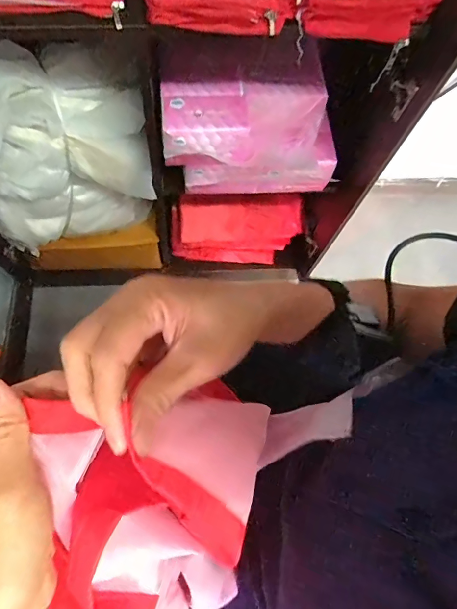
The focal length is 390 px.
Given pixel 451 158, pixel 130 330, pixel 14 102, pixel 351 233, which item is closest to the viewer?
pixel 130 330

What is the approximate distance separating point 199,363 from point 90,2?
0.50 metres

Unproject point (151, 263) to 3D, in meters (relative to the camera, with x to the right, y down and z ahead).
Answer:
(-0.226, -0.119, 1.122)

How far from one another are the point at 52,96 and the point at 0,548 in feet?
2.29

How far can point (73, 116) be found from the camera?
2.229 feet

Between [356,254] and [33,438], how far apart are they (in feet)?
5.69

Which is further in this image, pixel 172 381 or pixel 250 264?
pixel 250 264

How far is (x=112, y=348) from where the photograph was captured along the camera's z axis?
0.17m

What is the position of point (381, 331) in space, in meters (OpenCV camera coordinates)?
(0.120, 0.021, 0.322)

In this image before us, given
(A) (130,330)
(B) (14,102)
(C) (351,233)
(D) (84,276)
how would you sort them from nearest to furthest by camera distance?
(A) (130,330), (B) (14,102), (D) (84,276), (C) (351,233)

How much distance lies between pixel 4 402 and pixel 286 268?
3.559ft

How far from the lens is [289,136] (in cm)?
70.2

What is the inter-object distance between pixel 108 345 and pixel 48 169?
659 mm

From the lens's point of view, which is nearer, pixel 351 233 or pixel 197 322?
pixel 197 322

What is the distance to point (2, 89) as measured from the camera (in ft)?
1.92

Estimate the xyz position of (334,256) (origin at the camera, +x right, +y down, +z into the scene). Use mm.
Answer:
(459, -212, 1767)

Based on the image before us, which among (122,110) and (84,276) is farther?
(84,276)

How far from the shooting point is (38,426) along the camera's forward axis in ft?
0.63

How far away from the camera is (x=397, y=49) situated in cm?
53.9

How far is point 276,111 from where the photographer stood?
69.6 centimetres

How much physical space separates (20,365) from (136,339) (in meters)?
1.01

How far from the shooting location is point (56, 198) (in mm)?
812

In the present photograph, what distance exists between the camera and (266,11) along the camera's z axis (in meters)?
0.48
